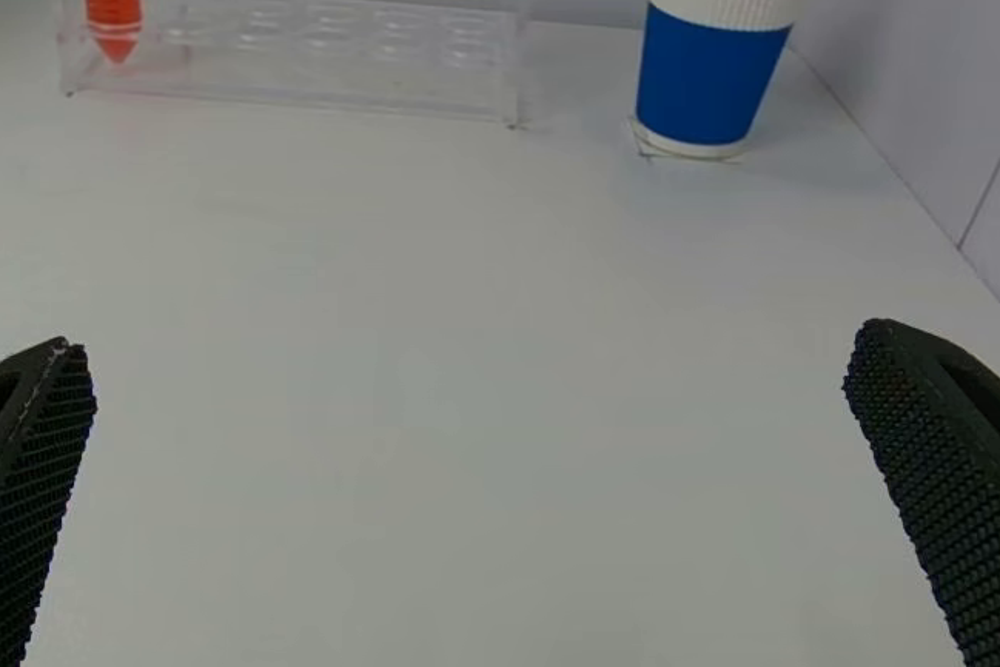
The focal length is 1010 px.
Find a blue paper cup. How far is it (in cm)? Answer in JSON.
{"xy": [717, 14], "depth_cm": 45.6}
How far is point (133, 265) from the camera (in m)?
0.394
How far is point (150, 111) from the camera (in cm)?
50.4
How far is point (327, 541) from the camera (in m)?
0.288
